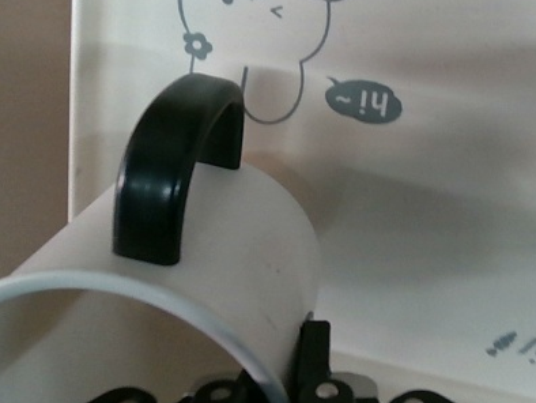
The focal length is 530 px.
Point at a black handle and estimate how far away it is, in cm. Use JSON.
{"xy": [177, 173], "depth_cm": 11.7}
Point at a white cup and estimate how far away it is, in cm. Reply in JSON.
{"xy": [231, 243], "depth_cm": 14.2}
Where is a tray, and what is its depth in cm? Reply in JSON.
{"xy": [475, 23], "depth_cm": 17.8}
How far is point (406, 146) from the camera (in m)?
0.20
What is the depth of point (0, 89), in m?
0.20
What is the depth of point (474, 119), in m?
0.19
